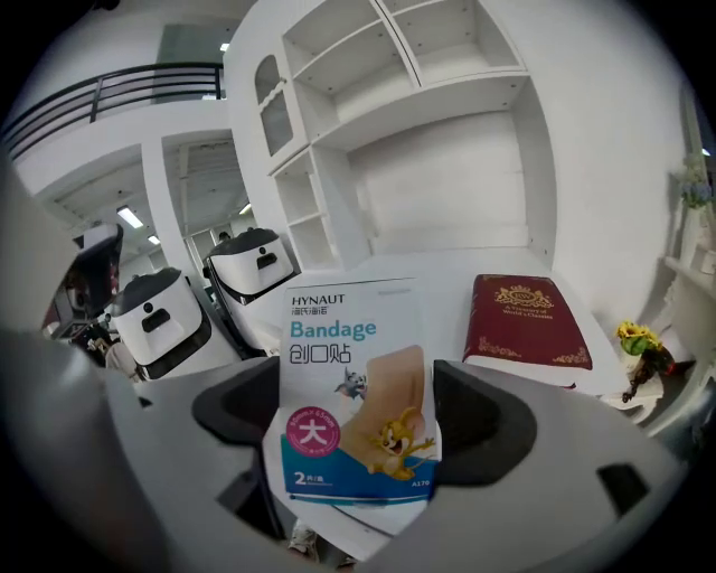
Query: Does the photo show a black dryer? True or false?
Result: false
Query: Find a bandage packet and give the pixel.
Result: (352, 391)
